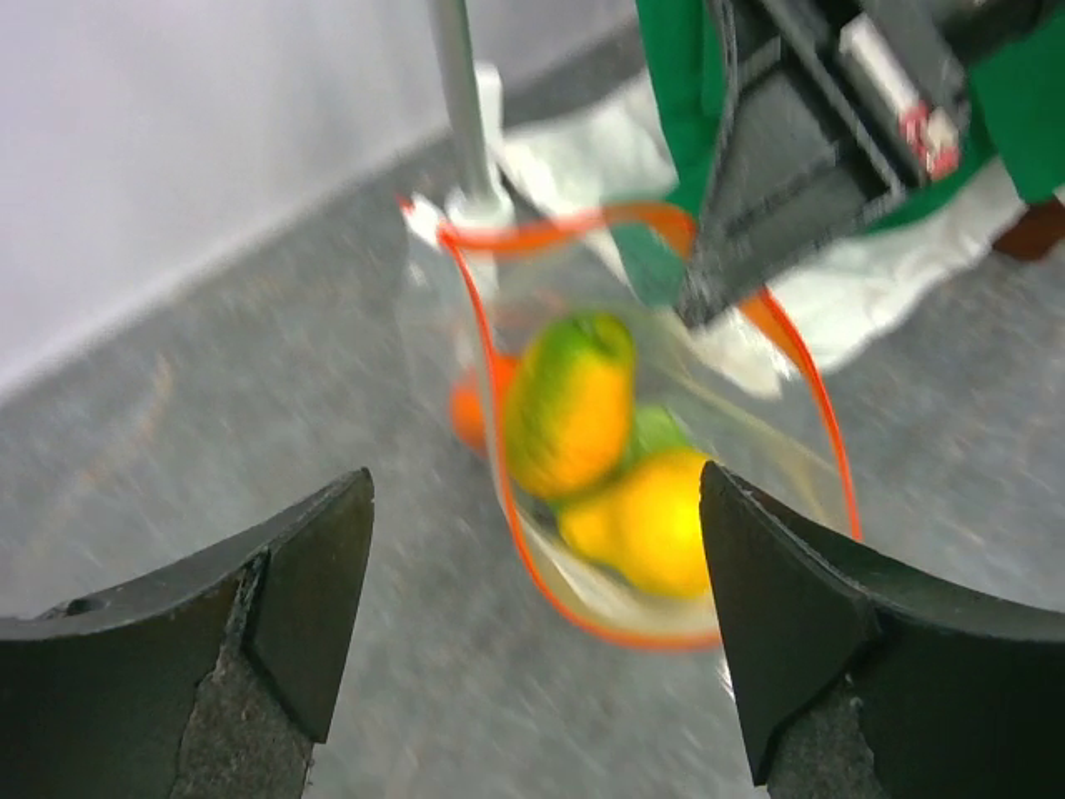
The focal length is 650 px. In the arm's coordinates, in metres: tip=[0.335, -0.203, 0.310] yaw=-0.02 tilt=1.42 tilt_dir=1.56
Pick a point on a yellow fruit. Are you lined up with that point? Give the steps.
Yellow fruit: at (638, 525)
Where the gripper would land if lowered straight down: (577, 677)
Gap right in the image: about 0.034 m
Gap up in the image: about 0.046 m
Image right, in the arm's axes = (cos(yaw), sin(yaw)) = (cos(-0.02), sin(-0.02)) = (1.000, -0.020)
Image up, in the arm's axes = (-sin(yaw), cos(yaw)) = (0.020, 1.000)
Move = gap right * image right + gap up * image up = 0.034 * (1.000, -0.020) + 0.046 * (0.020, 1.000) = (0.035, 0.045) m
New position = tip + move = (0.335, -0.203) + (0.035, 0.045) = (0.370, -0.158) m
Length of the move = sqrt(0.035^2 + 0.045^2) = 0.057 m
Lined up (within 0.02 m)? 0.057 >= 0.02, so no
